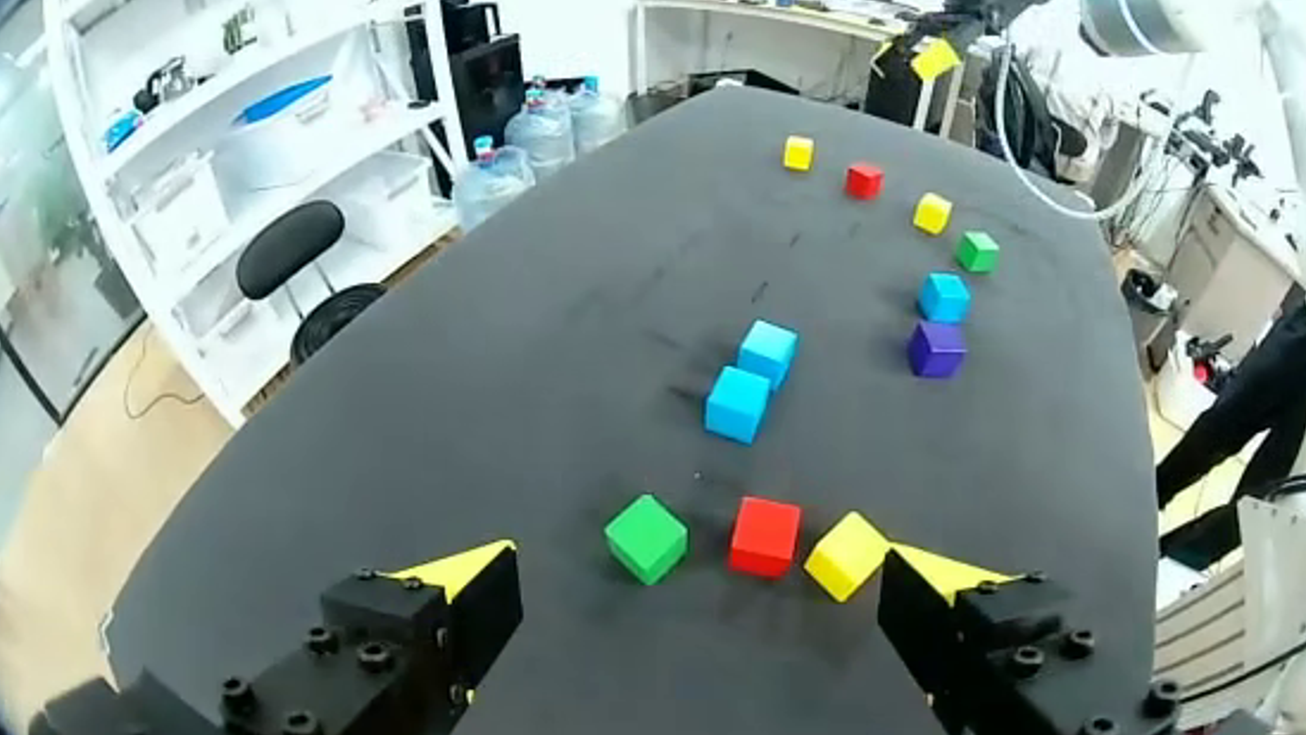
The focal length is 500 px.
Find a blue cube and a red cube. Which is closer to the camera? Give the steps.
Blue cube: pixel (736, 403), depth ≈ 29.0 cm
Red cube: pixel (762, 545), depth ≈ 23.1 cm
Comparison: 23.1 < 29.0
Closer to the camera: red cube
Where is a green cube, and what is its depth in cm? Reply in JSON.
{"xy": [645, 536], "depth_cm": 23.3}
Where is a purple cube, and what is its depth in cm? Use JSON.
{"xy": [938, 346], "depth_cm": 32.5}
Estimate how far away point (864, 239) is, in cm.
46.9
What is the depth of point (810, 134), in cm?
65.6
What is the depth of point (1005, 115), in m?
1.029
